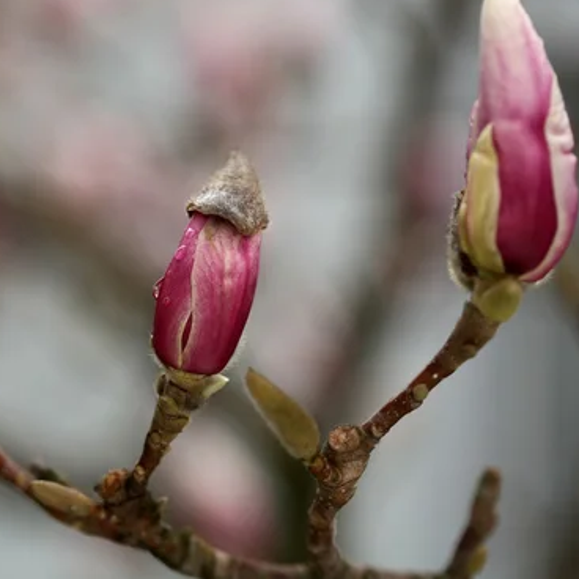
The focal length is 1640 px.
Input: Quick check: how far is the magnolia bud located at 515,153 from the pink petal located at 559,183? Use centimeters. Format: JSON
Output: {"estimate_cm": 1.0}
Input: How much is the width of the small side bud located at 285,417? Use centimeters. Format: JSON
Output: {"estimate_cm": 0.7}
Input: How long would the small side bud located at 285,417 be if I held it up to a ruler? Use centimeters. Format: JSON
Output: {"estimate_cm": 2.1}
